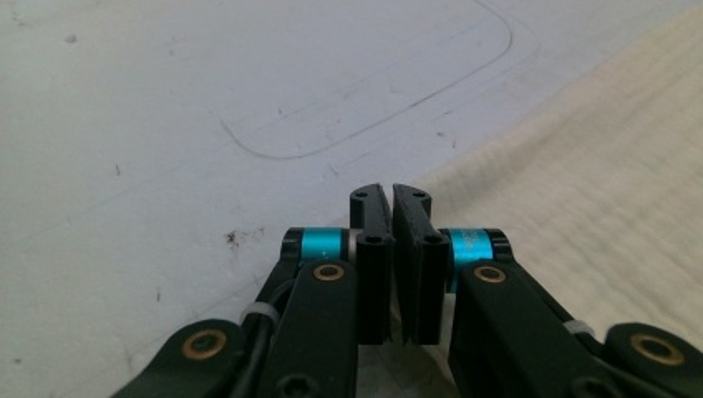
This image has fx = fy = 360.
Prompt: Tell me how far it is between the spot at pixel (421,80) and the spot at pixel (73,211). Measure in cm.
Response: 14.6 centimetres.

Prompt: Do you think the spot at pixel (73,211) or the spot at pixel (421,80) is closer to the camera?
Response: The spot at pixel (73,211).

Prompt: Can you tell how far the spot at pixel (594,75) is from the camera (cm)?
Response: 15.6 centimetres.

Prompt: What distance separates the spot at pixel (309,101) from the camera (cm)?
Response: 15.3 centimetres.

